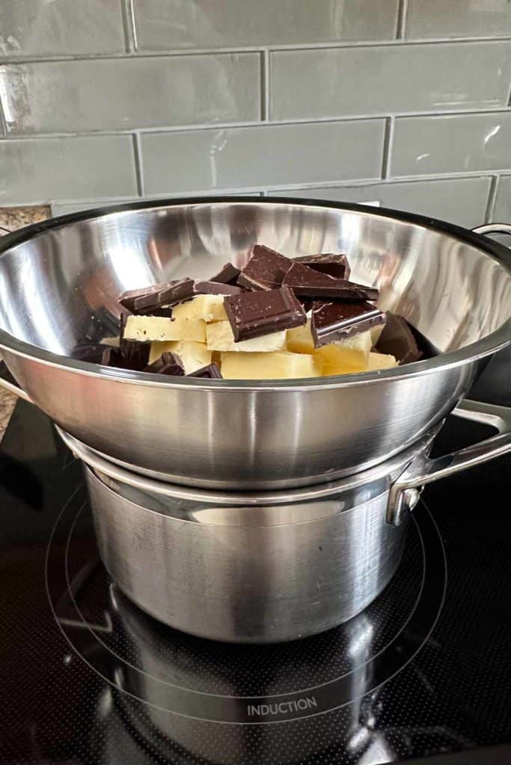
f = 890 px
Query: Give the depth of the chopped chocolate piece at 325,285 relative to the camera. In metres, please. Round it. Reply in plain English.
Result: From the lens, the chopped chocolate piece at 325,285 is about 0.46 metres away.
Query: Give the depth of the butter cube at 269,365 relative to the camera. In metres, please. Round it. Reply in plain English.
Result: From the lens, the butter cube at 269,365 is about 0.42 metres away.
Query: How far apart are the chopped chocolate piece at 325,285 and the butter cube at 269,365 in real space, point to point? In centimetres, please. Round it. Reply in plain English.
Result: The real-world distance between the chopped chocolate piece at 325,285 and the butter cube at 269,365 is approximately 7 centimetres.
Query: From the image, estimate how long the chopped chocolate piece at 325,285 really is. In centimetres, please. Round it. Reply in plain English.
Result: Tip to tip, the chopped chocolate piece at 325,285 measures about 5 centimetres.
